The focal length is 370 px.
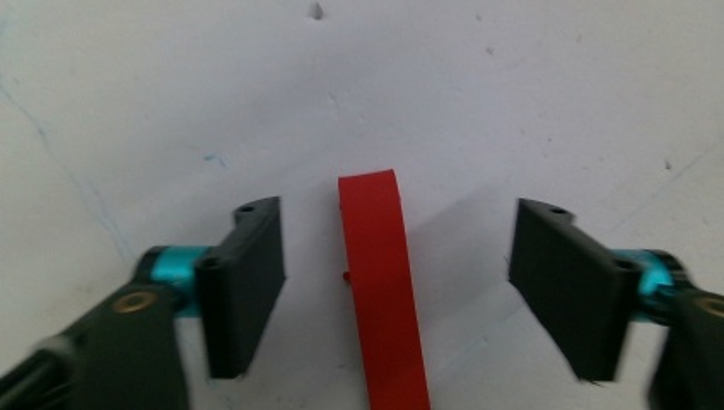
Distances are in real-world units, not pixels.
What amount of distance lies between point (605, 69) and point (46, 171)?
0.595 ft

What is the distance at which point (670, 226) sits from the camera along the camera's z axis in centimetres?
11.8

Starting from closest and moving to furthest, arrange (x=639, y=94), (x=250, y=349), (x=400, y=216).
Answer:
(x=250, y=349) → (x=400, y=216) → (x=639, y=94)

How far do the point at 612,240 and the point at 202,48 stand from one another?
0.473ft

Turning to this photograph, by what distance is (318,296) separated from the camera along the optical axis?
0.361 ft

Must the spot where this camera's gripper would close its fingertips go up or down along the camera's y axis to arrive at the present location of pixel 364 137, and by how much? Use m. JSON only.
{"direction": "up", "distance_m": 0.029}

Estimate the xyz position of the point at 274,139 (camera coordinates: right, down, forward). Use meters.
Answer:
(-0.028, -0.021, 0.116)

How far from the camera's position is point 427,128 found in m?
0.118

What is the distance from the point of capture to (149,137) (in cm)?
11.4

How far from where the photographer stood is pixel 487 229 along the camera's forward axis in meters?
0.115

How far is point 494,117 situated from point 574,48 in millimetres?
38

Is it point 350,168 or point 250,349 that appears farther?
point 350,168

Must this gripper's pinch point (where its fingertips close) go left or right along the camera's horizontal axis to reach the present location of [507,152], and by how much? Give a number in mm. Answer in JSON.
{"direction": "right", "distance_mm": 37}

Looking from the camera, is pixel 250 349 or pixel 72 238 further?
pixel 72 238

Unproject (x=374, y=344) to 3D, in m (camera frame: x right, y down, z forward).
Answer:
(0.003, 0.037, 0.099)

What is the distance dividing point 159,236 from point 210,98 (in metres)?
0.045

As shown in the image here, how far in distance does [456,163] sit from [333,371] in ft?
0.240

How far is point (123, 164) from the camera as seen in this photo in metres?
0.112

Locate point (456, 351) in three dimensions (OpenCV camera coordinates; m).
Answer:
(0.028, 0.043, 0.110)

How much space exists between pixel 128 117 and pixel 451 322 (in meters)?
0.117

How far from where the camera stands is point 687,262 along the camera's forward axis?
0.383 ft

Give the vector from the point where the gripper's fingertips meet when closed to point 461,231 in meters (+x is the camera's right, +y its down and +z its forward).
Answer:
(0.021, 0.001, 0.001)

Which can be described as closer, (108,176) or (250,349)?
(250,349)

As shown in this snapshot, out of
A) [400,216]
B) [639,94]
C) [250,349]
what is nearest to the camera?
[250,349]

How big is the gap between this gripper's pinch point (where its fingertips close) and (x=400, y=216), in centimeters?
1.4

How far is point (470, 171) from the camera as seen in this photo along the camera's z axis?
0.117 meters

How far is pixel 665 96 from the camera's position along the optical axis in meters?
0.124
